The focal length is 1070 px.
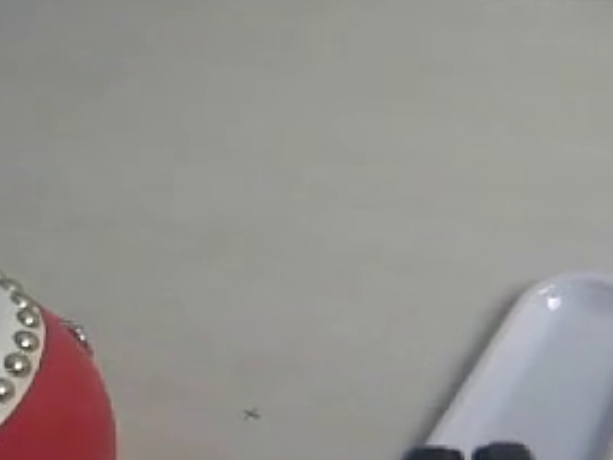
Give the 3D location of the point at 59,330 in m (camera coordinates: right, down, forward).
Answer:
(-0.097, 0.040, 0.448)

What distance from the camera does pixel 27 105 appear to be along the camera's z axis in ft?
2.453

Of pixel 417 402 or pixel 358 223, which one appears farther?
pixel 358 223

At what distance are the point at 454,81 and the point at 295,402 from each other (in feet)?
0.830

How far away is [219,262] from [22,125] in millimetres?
216

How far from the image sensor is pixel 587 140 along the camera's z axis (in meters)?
0.587

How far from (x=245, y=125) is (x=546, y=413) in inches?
11.65

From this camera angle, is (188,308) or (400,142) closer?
(188,308)

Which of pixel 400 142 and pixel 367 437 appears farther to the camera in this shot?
pixel 400 142

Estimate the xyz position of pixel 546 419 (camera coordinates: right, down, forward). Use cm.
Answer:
(10.3, 8.2, 45.3)

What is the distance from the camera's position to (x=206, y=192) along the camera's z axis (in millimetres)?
632

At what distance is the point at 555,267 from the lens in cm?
52.1

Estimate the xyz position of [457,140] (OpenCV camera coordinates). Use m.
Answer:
(0.086, -0.052, 0.614)

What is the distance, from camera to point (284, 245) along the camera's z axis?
0.583m

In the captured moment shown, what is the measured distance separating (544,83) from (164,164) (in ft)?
0.765

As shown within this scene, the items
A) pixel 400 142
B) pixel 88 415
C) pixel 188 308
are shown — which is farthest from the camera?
pixel 400 142

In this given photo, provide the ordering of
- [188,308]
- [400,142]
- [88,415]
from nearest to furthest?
[88,415] → [188,308] → [400,142]

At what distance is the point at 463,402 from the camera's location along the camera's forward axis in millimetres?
465

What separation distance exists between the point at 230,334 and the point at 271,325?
21mm

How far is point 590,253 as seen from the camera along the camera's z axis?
1.711 ft

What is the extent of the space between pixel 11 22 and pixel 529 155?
436mm

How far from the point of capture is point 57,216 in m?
0.647

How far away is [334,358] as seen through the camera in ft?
1.683
